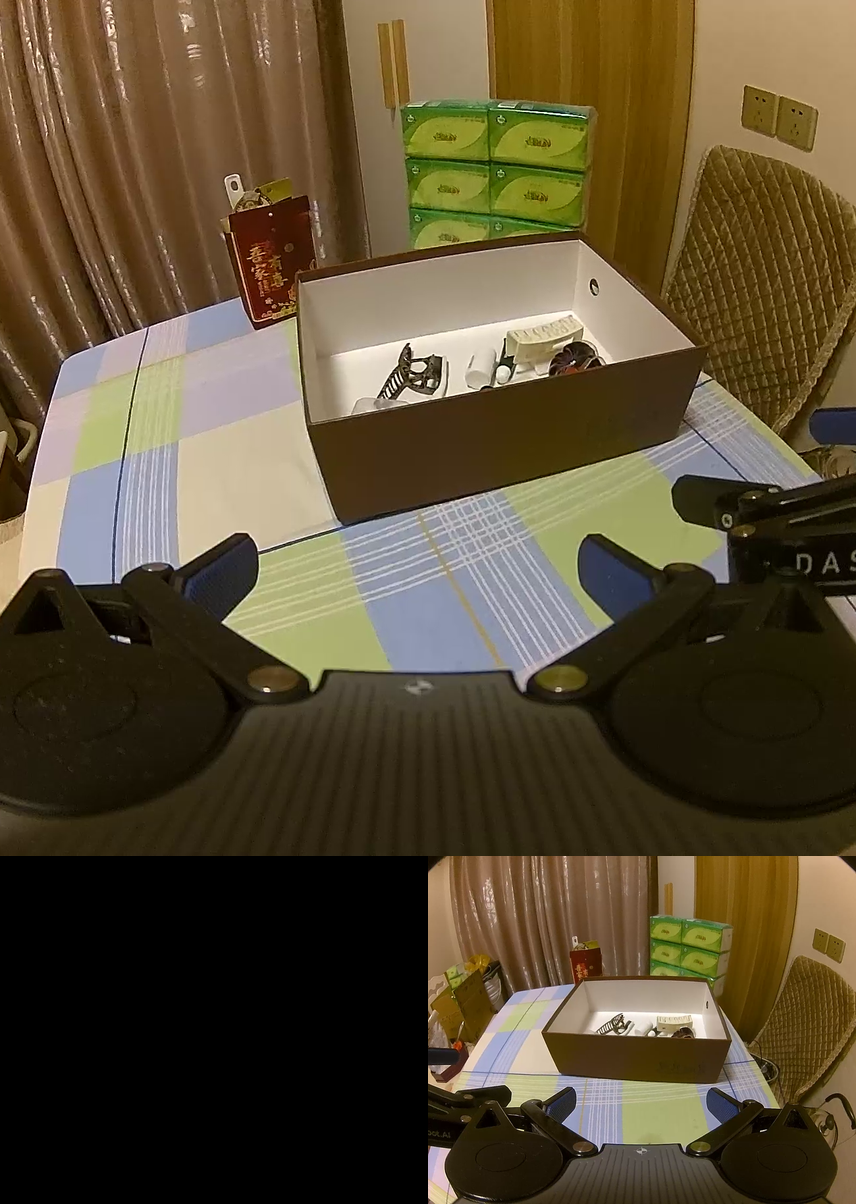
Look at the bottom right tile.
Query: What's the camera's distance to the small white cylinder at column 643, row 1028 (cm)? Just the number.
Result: 53
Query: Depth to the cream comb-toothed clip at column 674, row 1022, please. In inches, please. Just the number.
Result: 20
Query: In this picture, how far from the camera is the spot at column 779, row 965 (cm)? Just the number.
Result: 81
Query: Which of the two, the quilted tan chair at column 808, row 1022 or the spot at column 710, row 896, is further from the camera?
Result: spot at column 710, row 896
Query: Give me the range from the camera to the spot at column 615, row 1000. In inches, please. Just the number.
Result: 24
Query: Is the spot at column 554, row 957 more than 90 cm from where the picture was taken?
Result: yep
